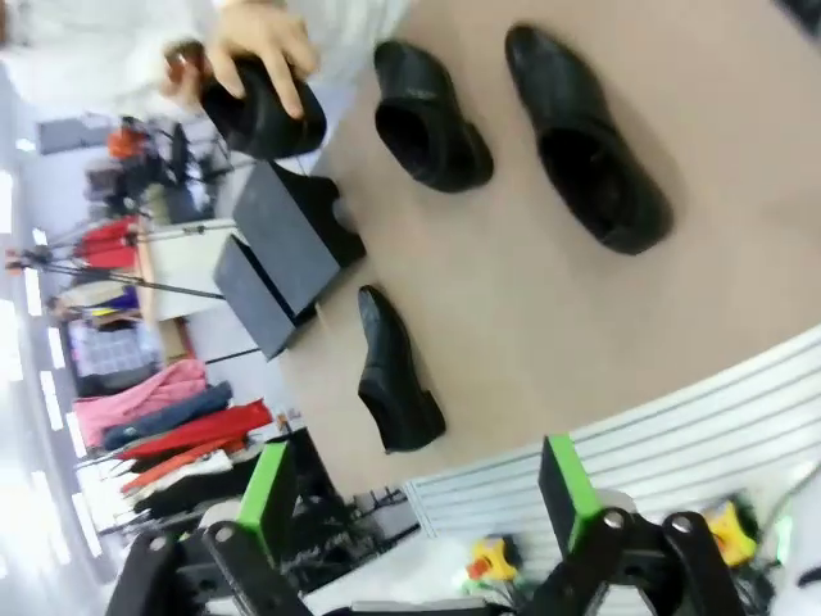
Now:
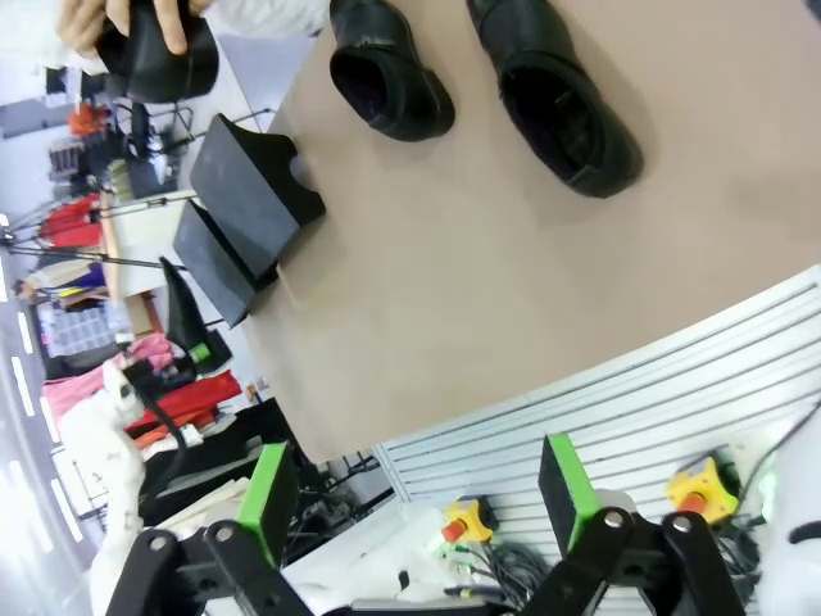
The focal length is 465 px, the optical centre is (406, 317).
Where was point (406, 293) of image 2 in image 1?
[441, 336]
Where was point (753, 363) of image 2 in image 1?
[773, 410]
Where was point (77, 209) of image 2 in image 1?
[114, 232]
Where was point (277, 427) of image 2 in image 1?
[307, 457]
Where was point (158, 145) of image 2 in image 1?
[197, 173]
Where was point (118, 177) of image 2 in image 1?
[155, 202]
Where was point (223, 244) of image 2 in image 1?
[264, 279]
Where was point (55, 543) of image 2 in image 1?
[74, 555]
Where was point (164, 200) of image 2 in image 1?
[202, 228]
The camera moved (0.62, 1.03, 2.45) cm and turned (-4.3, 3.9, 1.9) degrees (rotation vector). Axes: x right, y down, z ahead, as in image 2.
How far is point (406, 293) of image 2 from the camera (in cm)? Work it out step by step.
In image 1: (441, 336)
Lens distortion: small
Without the rotation = (441, 336) rotated by (4.3, -3.9, -1.9) degrees = (409, 300)
Disparity in y = 300 − 293 = 7 px, too small to triangulate
Depth ≈ 65.0 cm
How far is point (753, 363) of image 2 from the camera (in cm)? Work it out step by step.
In image 1: (773, 410)
Lens distortion: too large to triangulate
Depth ≈ 44.4 cm
